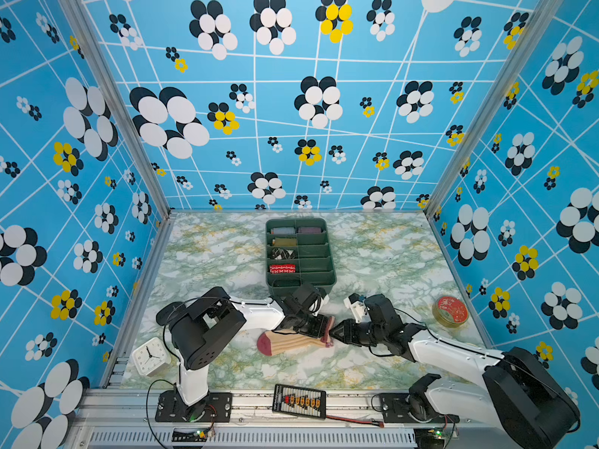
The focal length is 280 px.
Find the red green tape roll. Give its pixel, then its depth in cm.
(452, 309), 89.5 cm
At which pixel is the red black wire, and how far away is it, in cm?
(334, 418), 72.8 cm
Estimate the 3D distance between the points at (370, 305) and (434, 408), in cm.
25.7
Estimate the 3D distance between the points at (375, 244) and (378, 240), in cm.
2.7
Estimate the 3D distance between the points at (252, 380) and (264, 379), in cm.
3.4
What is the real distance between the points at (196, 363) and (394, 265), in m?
0.821
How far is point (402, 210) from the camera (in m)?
1.256
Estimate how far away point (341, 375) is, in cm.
80.7
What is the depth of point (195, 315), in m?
0.505
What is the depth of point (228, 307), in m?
0.531
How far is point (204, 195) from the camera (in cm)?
119.9
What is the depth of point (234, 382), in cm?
79.6
